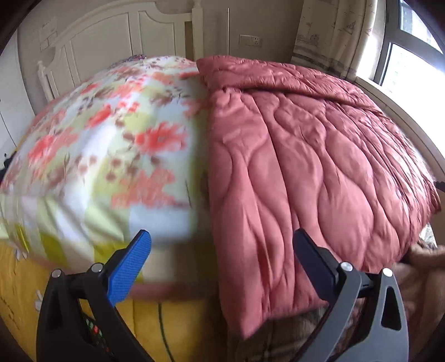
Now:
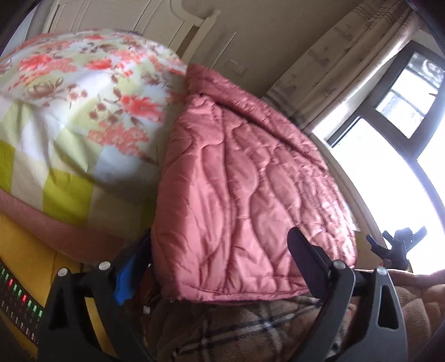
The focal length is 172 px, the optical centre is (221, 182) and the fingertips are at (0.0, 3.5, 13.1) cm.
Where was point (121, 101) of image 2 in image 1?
[136, 143]
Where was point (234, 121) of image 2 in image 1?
[272, 102]
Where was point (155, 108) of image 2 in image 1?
[176, 131]
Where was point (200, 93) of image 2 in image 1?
[222, 87]
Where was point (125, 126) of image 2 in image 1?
[147, 172]
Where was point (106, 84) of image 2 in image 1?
[112, 135]
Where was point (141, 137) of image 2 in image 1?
[166, 179]
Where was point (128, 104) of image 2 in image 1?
[144, 142]
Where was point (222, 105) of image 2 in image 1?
[251, 90]
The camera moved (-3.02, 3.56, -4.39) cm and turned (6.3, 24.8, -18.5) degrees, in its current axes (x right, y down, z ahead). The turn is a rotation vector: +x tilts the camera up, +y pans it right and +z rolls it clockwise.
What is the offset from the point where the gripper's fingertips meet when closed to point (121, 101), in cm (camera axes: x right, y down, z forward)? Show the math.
In image 1: (136, 143)
Lens distortion: too large to triangulate
Depth: about 19.2 cm
Right of the camera: about -14.1 cm
Down from the camera: about -11.5 cm
Offset = (right, down, depth) - fingertips = (-14.1, -11.5, 19.2) - (0.0, 3.5, 13.1) = (-14.1, -15.0, 6.1) cm
Between the fingers? no
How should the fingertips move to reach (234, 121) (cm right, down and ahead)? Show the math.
In image 1: (272, 102)
Lens distortion: too large to triangulate
Depth: about 29.1 cm
Right of the camera: about 2.3 cm
Down from the camera: about -10.8 cm
Offset = (right, down, depth) - fingertips = (2.3, -10.8, 29.1) - (0.0, 3.5, 13.1) = (2.3, -14.3, 16.0) cm
Between the fingers? no
